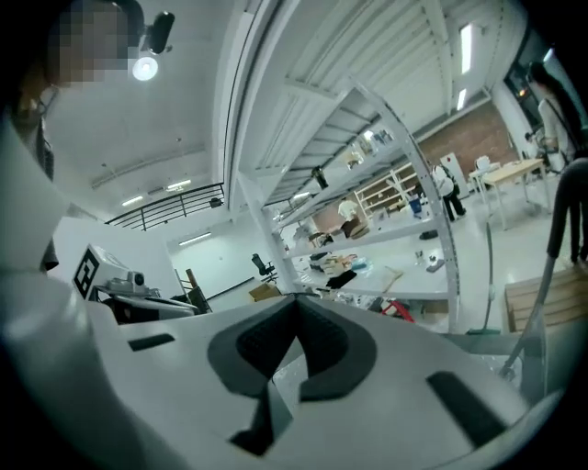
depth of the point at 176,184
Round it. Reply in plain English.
It's roughly 5.8 m from the lens.
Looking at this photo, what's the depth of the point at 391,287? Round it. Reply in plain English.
The point at 391,287 sits about 0.8 m away.
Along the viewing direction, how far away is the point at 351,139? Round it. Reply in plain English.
It's about 1.2 m away.
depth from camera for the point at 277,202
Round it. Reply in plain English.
Somewhere near 2.4 m.
